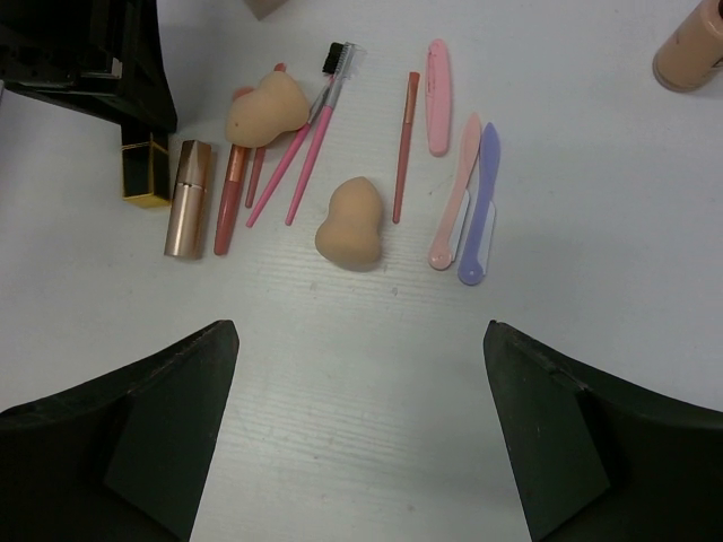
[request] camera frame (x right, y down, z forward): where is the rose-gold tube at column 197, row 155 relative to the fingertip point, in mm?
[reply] (-107, -97, 146)
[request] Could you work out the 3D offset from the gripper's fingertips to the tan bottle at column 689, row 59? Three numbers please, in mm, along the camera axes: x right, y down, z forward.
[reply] (190, -141, 103)
